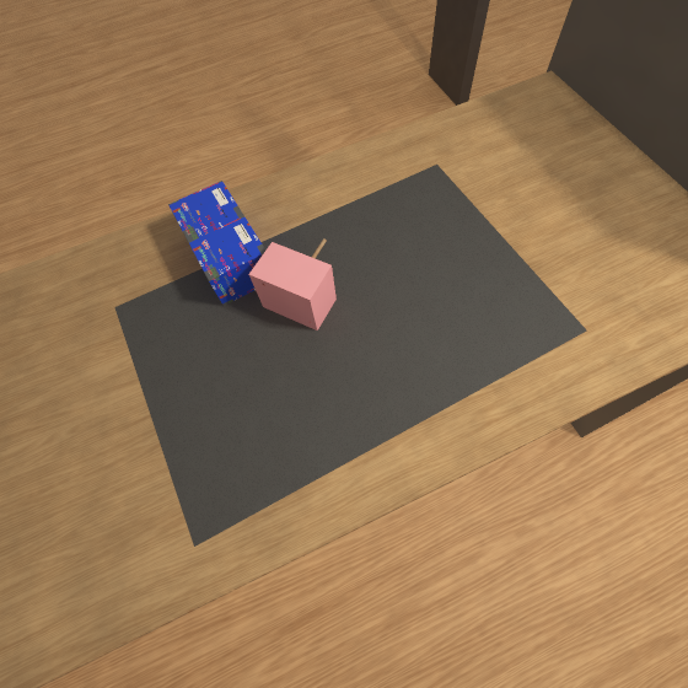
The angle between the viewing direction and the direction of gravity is 26°.
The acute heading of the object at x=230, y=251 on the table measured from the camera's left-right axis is 60°.
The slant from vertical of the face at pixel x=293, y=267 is 90°.
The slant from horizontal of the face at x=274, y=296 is 90°.
